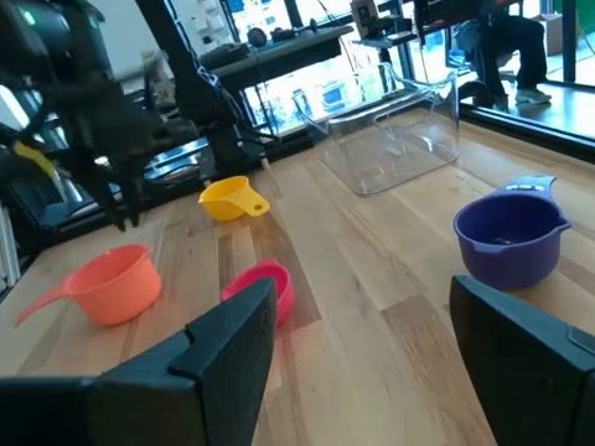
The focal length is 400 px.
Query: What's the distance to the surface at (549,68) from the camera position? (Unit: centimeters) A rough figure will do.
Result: Roughly 284 cm.
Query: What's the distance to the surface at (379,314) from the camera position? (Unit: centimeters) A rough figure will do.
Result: Roughly 32 cm.
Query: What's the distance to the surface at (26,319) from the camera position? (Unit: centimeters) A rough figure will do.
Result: Roughly 52 cm.
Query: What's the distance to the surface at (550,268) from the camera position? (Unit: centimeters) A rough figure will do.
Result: Roughly 28 cm.
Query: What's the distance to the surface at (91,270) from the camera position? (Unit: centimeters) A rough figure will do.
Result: Roughly 46 cm.
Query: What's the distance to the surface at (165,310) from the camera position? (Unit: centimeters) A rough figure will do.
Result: Roughly 43 cm.
